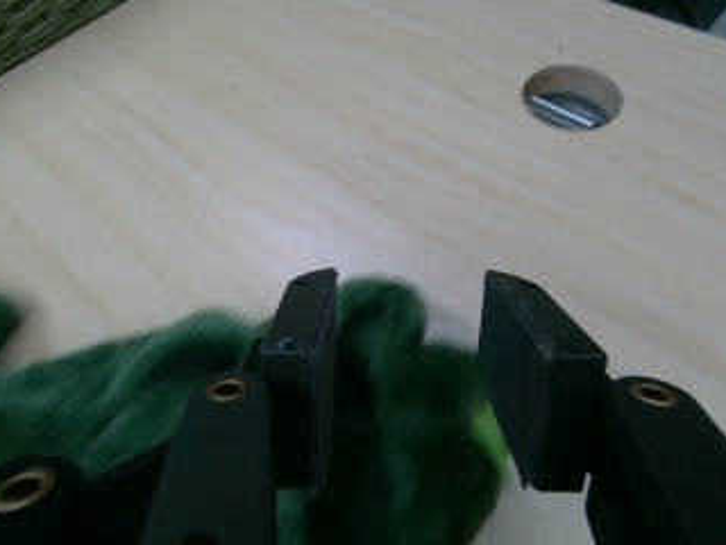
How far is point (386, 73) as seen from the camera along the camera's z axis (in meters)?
0.275

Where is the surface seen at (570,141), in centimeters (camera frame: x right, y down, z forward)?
(10.0, -6.3, 23.8)

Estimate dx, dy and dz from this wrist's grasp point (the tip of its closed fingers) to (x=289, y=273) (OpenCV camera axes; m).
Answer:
(-0.040, -0.006, 0.104)

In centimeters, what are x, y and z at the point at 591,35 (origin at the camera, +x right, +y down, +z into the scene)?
(12.8, -13.3, 27.5)

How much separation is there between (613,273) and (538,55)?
0.454 ft

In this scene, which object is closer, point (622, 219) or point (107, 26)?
point (622, 219)

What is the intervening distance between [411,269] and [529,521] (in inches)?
4.05

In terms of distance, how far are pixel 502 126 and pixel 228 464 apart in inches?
9.07

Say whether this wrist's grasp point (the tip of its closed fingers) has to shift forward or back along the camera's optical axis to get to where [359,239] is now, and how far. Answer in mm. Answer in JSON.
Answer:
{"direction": "forward", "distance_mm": 109}

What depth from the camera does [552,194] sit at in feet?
0.735

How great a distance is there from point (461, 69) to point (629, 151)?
9.8 cm

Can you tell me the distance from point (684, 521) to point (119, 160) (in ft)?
0.919

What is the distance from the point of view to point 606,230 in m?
0.212

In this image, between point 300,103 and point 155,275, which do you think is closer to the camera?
point 155,275

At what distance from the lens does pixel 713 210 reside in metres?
0.212

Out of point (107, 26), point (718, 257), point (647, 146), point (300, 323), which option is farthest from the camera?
point (107, 26)

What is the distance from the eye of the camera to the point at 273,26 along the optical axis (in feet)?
1.007

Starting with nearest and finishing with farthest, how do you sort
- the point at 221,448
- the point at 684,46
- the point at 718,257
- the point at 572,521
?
the point at 221,448 < the point at 572,521 < the point at 718,257 < the point at 684,46

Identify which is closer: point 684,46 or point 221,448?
point 221,448

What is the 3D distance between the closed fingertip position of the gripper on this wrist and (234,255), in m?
0.130

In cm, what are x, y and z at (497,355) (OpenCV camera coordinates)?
(2.5, 1.5, 9.2)

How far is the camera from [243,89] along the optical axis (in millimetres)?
279

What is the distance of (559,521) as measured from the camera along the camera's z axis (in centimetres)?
16.0

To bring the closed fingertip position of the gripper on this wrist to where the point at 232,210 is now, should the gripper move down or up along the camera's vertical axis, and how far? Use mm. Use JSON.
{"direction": "up", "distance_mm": 36}

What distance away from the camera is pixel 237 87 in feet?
0.921

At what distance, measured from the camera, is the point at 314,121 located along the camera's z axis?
10.29 inches
